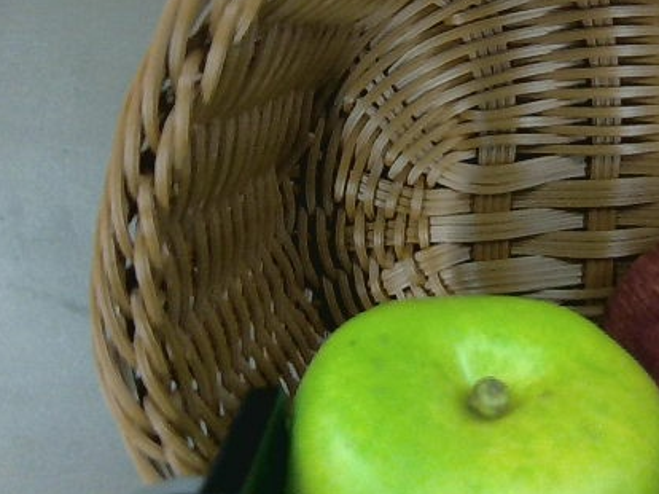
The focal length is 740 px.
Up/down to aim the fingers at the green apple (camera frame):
up
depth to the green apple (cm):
13.3
